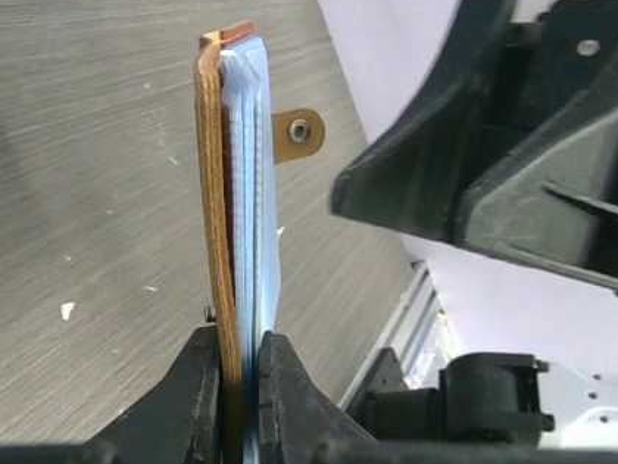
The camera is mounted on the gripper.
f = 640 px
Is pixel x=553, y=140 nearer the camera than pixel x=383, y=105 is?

Yes

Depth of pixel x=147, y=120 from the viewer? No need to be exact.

Pixel x=147, y=120 sits about 406mm away.

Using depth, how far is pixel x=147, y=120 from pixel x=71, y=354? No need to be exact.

It comes to 167mm.

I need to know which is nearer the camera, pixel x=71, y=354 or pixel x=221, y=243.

Pixel x=221, y=243 is nearer the lens.

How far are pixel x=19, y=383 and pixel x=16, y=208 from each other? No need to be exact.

Best guess: 85mm.

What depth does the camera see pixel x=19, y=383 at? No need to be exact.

It's 275mm away.

